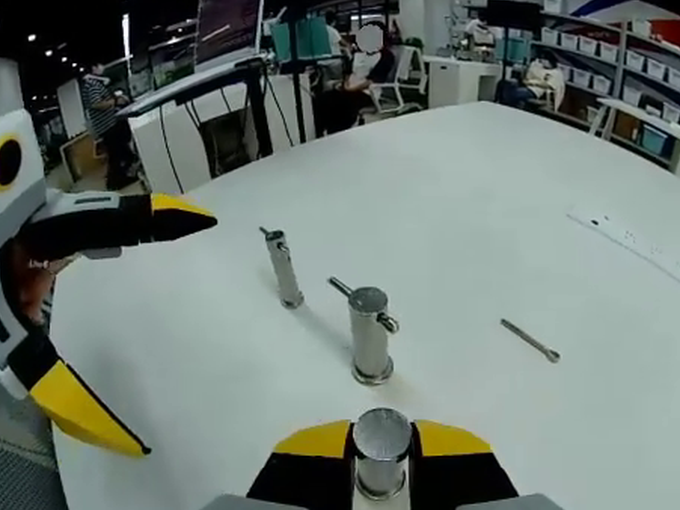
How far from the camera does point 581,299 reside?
21.6 centimetres

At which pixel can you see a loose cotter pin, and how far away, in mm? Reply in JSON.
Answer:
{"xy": [528, 340], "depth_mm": 193}

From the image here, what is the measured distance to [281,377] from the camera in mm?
196

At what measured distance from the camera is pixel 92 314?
26.2 centimetres

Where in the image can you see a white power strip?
(655, 260)

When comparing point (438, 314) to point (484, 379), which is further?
point (438, 314)

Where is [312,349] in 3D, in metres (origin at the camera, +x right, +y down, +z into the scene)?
(-0.019, 0.064, 0.212)

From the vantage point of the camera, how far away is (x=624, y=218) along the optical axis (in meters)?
0.314

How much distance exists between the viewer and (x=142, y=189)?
2601 millimetres

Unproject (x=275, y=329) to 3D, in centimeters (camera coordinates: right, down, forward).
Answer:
(-4.8, 5.5, 22.9)

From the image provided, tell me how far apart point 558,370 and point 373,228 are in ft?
0.712

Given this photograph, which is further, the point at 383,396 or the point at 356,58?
the point at 356,58

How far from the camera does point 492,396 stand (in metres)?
0.167

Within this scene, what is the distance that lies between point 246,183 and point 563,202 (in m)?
0.445

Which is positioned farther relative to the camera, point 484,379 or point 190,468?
point 484,379

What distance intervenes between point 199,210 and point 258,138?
63.7cm

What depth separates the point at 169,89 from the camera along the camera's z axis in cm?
39.9

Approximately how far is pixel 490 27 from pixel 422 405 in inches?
178.49

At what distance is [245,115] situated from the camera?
2.061 metres
